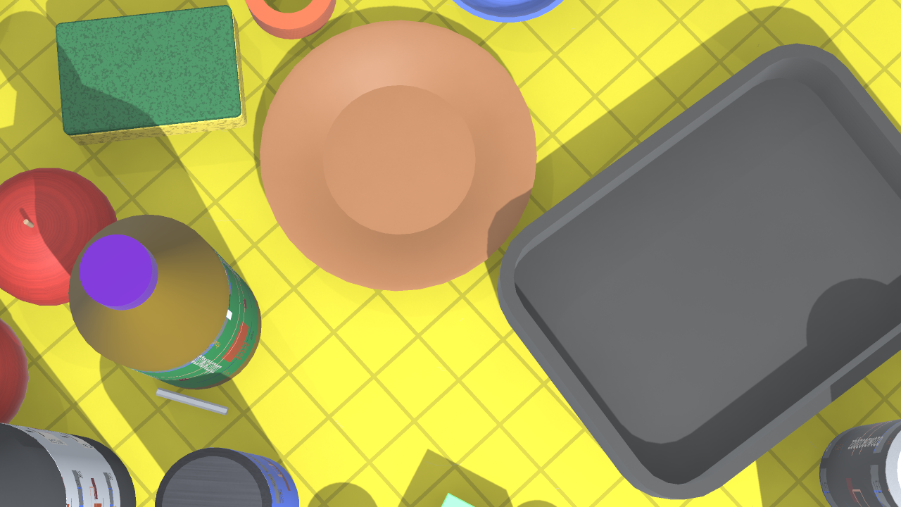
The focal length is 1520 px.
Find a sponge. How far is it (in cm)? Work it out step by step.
Location: (150, 74)
Edges: (60, 85), (241, 65)
Apparent span = sqrt((241 - 60)^2 + (85 - 65)^2) = 182 px
Actual span: about 9.8 cm
Depth = focal length * actual span / apparent span = 1520 * 9.8 / 182 = 81.8 cm
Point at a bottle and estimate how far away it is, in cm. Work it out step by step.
Location: (164, 303)
Edges: (137, 371), (196, 233)
Apparent span = sqrt((196 - 137)^2 + (371 - 233)^2) = 150 px
Actual span: about 6.7 cm
Depth = focal length * actual span / apparent span = 1520 * 6.7 / 150 = 67.9 cm
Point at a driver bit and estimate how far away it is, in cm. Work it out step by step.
Location: (192, 401)
Edges: (157, 391), (227, 411)
Apparent span = sqrt((227 - 157)^2 + (411 - 391)^2) = 73 px
Actual span: about 4.0 cm
Depth = focal length * actual span / apparent span = 1520 * 4.0 / 73 = 83.3 cm
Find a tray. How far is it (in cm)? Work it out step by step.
Location: (720, 274)
Edges: (640, 143), (833, 401)
Apparent span = sqrt((833 - 640)^2 + (401 - 143)^2) = 322 px
Actual span: about 16.6 cm
Depth = focal length * actual span / apparent span = 1520 * 16.6 / 322 = 78.4 cm
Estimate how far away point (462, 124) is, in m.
0.845
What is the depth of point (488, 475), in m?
0.818
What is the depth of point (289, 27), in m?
0.838
